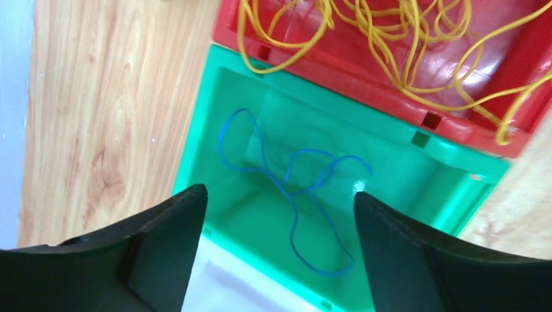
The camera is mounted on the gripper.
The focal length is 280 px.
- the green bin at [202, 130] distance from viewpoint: 6.9 in.
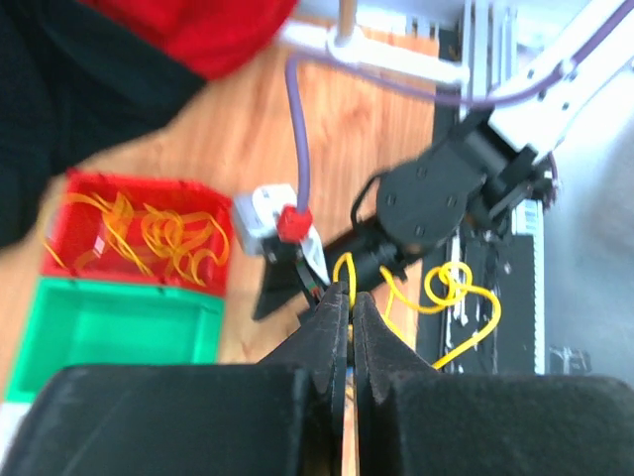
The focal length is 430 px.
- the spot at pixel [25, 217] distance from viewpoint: 20.7 in.
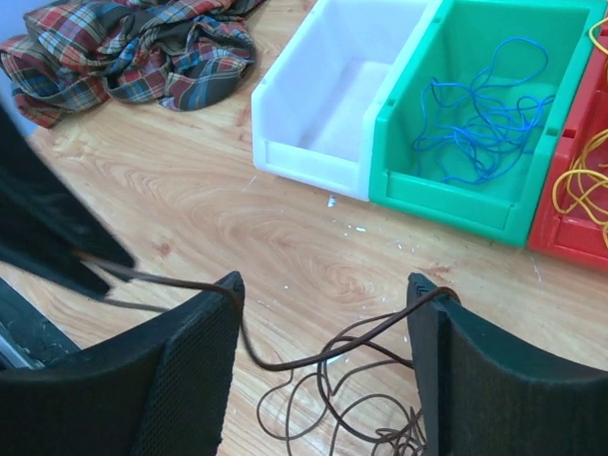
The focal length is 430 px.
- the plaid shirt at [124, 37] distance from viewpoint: 21.0 in.
